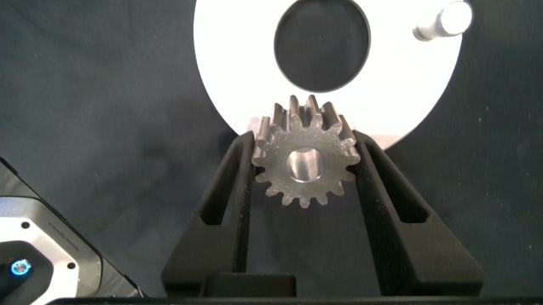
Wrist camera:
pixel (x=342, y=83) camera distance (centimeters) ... 15.5
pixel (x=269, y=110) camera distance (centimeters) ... 16.0
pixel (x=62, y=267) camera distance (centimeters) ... 29.6
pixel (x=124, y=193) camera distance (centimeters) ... 20.4
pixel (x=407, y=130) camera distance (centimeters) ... 15.4
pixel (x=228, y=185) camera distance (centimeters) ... 9.6
